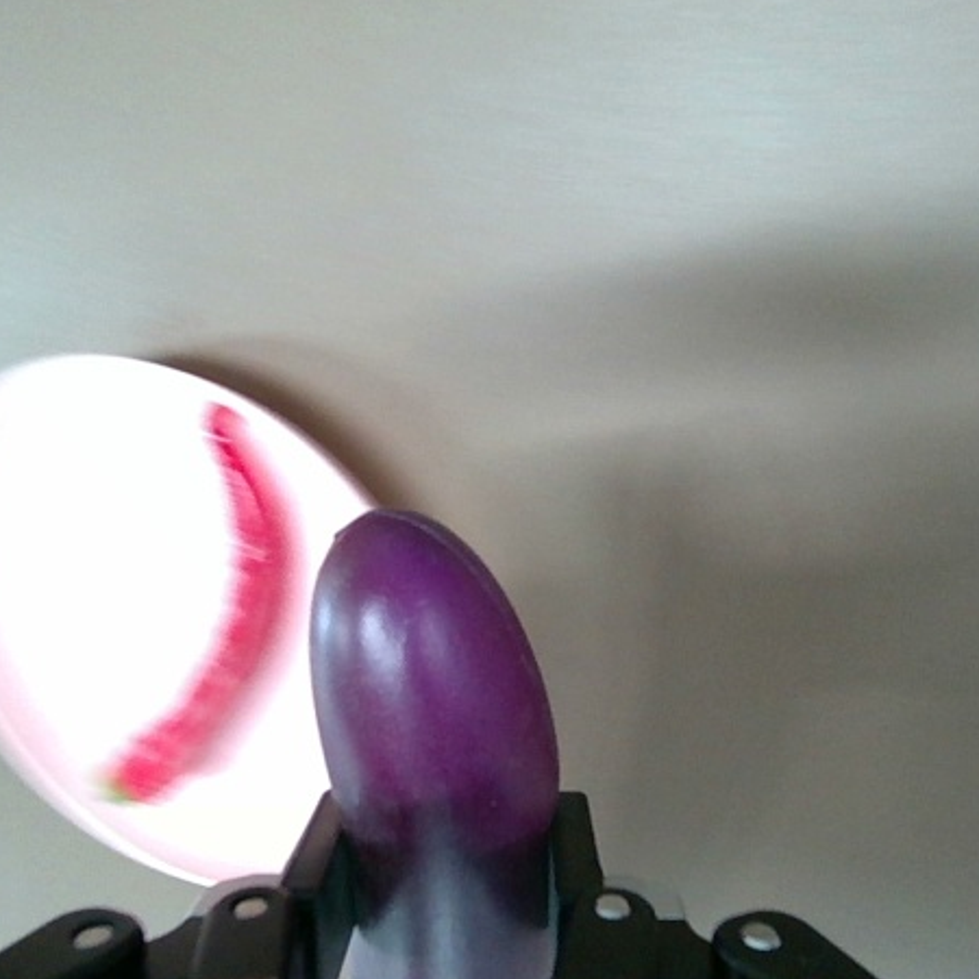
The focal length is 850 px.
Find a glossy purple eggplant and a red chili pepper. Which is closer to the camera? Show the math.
Glossy purple eggplant: pixel (438, 734), depth ≈ 12.8 cm
Red chili pepper: pixel (162, 756), depth ≈ 31.7 cm
Comparison: 12.8 < 31.7
Closer to the camera: glossy purple eggplant
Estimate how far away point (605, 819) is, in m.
0.282
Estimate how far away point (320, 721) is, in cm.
13.9
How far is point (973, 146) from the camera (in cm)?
18.7
